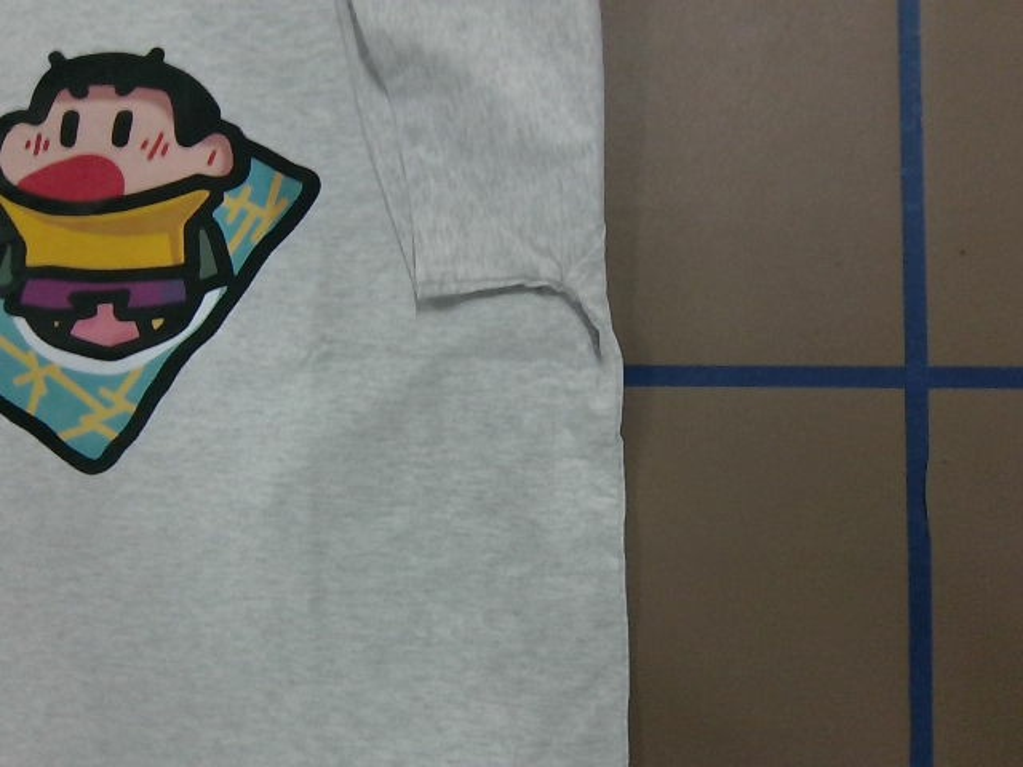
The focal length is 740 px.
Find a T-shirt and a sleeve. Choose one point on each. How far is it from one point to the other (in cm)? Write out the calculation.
T-shirt: at (314, 502), depth ≈ 34.6 cm
Sleeve: at (481, 91), depth ≈ 34.6 cm
Difference across the image ≈ 20.8 cm
Depth difference = 34.6 − 34.6 = 0.0 cm
Straight-line distance = √(difference across the image² + depth difference²) = √(20.8² + 0.0²) = 20.8 cm
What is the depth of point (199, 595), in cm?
34.8
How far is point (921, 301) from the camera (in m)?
0.332
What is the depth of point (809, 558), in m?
0.328
